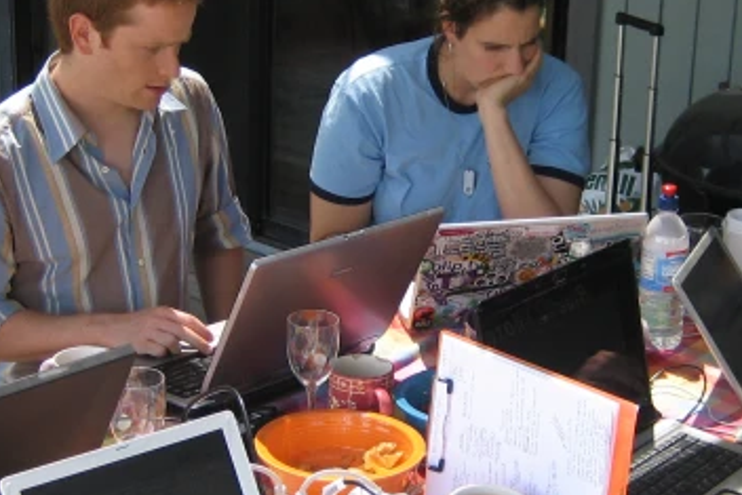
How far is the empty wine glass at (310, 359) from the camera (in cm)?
227.1
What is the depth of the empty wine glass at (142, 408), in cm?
211.7
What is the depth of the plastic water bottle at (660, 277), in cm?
276.8
